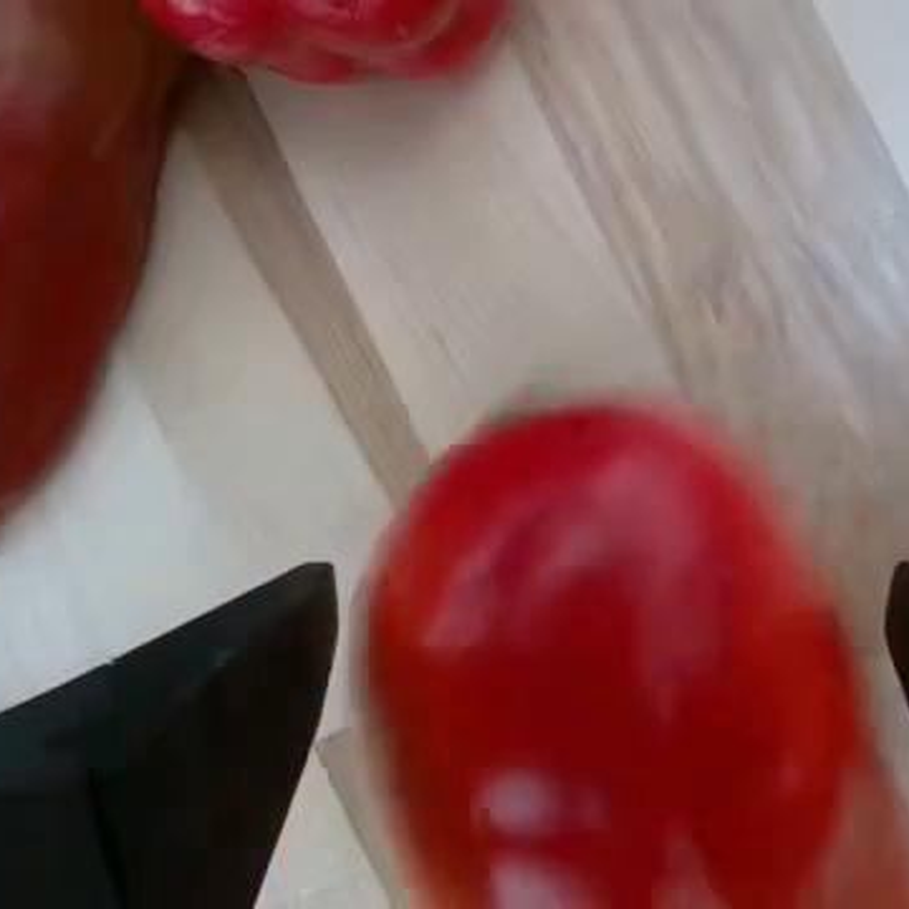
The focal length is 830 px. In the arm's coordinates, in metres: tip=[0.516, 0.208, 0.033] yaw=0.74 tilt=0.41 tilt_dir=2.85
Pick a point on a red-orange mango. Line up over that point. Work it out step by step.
Red-orange mango: at (604, 662)
Going straight down, the gripper lands at: (612, 597)
Offset right in the picture ~ 0.000 m
Offset up in the picture ~ -0.007 m
Picture right, in the arm's axes = (cos(yaw), sin(yaw)) = (cos(0.74), sin(0.74)) = (0.738, 0.674)
Picture up, in the arm's axes = (-sin(yaw), cos(yaw)) = (-0.674, 0.738)
Move = offset right * picture right + offset up * picture up = 0.000 * (0.738, 0.674) + (-0.007) * (-0.674, 0.738) = (0.005, -0.005) m
Target = tip + move = (0.516, 0.208) + (0.005, -0.005) = (0.521, 0.203) m
Distance to move = sqrt(0.005**2 + (-0.005)**2) = 0.007 m
Lined up already (within 0.02 m)? 0.007 < 0.02, so yes
